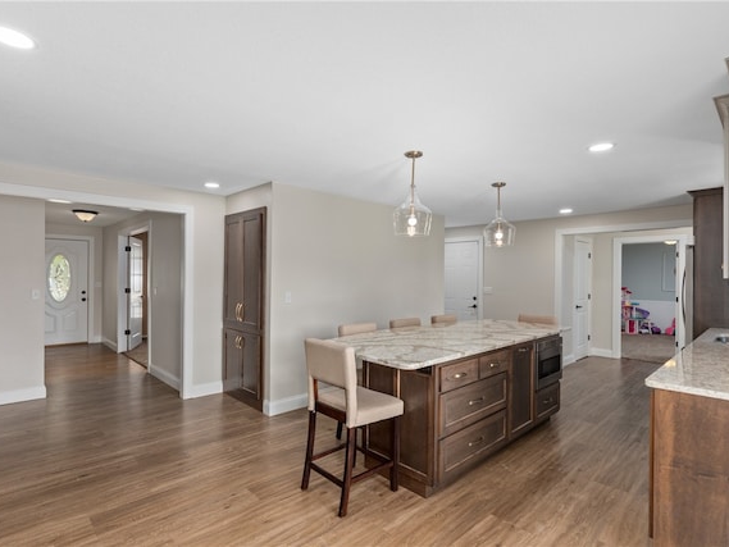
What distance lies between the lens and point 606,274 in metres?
6.99

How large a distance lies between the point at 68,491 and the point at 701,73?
162 inches

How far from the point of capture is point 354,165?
134 inches

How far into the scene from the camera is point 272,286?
13.0 ft

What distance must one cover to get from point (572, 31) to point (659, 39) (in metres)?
0.37

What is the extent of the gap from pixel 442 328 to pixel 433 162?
4.93 feet

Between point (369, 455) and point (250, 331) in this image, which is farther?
point (250, 331)

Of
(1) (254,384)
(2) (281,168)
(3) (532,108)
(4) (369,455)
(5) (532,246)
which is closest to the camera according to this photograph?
(3) (532,108)

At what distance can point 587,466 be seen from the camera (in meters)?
2.96

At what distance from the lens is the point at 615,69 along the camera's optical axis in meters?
1.85

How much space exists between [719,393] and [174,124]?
3036 mm

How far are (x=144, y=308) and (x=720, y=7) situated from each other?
8.71 m

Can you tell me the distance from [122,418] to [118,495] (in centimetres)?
154

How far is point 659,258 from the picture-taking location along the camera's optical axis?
1011cm

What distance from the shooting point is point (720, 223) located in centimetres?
393

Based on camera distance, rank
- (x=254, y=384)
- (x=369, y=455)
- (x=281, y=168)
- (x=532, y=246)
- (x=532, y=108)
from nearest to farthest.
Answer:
(x=532, y=108) < (x=369, y=455) < (x=281, y=168) < (x=254, y=384) < (x=532, y=246)

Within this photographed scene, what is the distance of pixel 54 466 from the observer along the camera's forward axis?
9.16 feet

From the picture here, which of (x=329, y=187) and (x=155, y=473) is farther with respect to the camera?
(x=329, y=187)

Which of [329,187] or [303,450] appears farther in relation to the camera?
[329,187]

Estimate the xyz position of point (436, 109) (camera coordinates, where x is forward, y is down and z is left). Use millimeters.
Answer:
(2275, -915, -398)

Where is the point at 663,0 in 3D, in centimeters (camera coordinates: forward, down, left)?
(139, -91, -100)

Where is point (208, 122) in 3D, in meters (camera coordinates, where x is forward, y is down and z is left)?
(2.47, -0.93, 0.96)

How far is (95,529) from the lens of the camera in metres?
2.11
